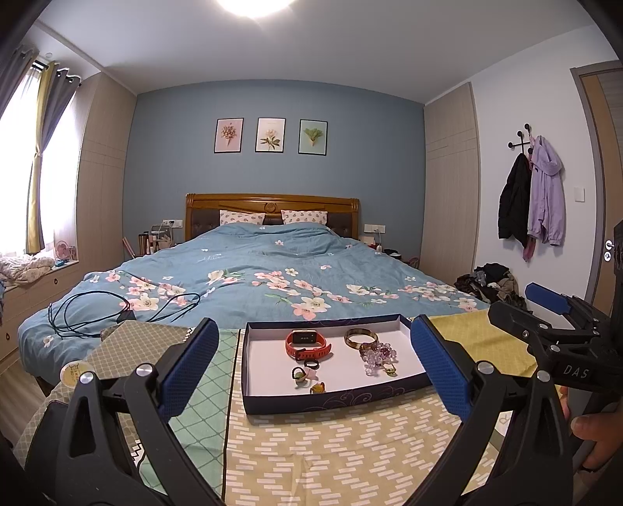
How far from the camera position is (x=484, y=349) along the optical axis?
339 millimetres

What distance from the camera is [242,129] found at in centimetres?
225.1

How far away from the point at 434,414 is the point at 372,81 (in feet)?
9.513

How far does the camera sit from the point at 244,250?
1375mm

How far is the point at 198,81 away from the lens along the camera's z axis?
2022mm

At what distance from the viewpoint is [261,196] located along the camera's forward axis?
2.354 metres

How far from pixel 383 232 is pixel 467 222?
3.231 feet

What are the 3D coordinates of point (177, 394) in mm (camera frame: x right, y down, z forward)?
(-50, 52, 65)

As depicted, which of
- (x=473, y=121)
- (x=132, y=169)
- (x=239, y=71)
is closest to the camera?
(x=473, y=121)

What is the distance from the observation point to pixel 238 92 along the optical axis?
2.163m

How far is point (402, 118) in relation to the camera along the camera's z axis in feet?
8.085

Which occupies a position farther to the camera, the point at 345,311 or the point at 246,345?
the point at 345,311

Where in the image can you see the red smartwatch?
(308,345)

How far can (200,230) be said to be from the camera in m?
2.247

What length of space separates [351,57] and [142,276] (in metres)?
2.413

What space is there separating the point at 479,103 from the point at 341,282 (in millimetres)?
2166

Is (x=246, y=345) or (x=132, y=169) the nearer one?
(x=246, y=345)

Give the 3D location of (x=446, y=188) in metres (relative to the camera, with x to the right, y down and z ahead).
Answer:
(1.422, -0.666, 2.243)
